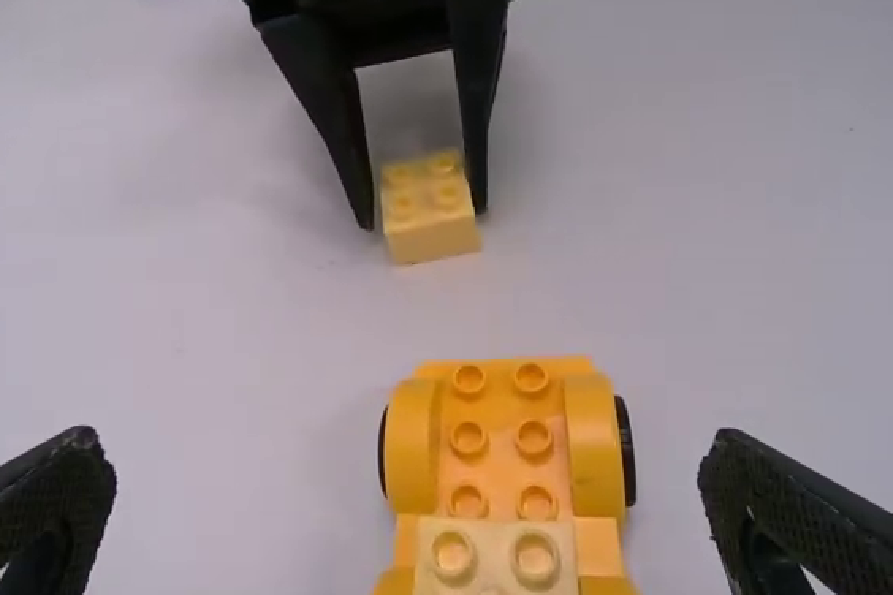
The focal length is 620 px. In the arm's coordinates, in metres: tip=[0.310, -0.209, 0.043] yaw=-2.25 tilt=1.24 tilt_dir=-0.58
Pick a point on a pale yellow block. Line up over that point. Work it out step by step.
Pale yellow block: pixel (494, 570)
Where the gripper would land: (460, 548)
Error right in the image: about 0.007 m
Error up in the image: about -0.004 m
Image right, in the arm's axes = (cos(yaw), sin(yaw)) = (cos(-2.25), sin(-2.25)) = (-0.628, -0.778)
Image up, in the arm's axes = (-sin(yaw), cos(yaw)) = (0.778, -0.628)
Move = error right * image right + error up * image up = 0.007 * (-0.628, -0.778) + (-0.004) * (0.778, -0.628) = (-0.008, -0.003) m
New position = tip + move = (0.310, -0.209) + (-0.008, -0.003) = (0.302, -0.212) m
Length of the move = sqrt((-0.008)^2 + (-0.003)^2) = 0.009 m
Lined up before moving (within 0.02 m)? 0.009 < 0.02, so yes
